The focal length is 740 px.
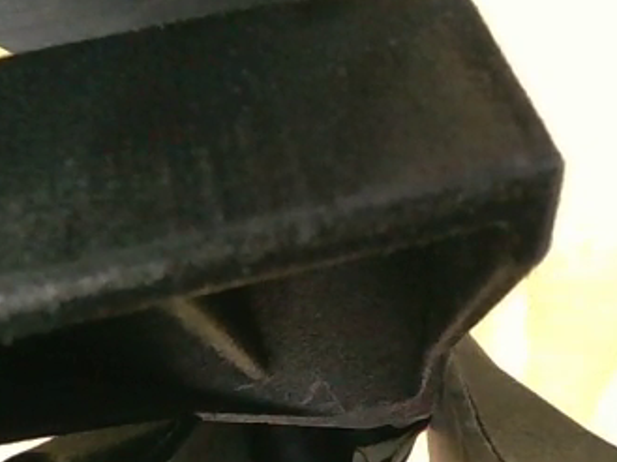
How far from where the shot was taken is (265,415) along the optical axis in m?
0.082

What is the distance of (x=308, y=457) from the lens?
0.362 feet

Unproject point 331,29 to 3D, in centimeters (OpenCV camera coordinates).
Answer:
(0.2, -1.3, 4.9)

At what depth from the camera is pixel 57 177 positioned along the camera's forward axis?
1.70 inches

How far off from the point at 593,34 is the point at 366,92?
0.103 metres

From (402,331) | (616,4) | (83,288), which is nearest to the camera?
(83,288)

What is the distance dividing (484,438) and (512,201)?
4.6cm

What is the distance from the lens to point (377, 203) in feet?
0.130

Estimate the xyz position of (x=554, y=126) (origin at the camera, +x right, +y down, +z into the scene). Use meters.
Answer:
(0.048, -0.020, 0.139)

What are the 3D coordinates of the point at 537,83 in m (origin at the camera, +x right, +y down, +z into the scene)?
(0.043, -0.028, 0.136)

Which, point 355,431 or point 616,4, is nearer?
point 355,431

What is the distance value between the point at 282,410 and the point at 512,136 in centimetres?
5.0

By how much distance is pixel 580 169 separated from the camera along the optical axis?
14.2cm

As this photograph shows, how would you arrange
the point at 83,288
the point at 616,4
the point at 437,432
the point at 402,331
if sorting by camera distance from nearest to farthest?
the point at 83,288
the point at 402,331
the point at 437,432
the point at 616,4

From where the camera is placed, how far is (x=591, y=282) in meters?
0.153

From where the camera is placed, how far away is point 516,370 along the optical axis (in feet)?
0.537

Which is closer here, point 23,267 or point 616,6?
point 23,267

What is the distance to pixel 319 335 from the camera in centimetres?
6.9

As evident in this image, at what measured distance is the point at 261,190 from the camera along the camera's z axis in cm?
4.1

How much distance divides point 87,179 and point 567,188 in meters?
0.120

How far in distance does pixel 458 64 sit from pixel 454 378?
6.4cm

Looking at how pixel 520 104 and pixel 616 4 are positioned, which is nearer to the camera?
pixel 520 104
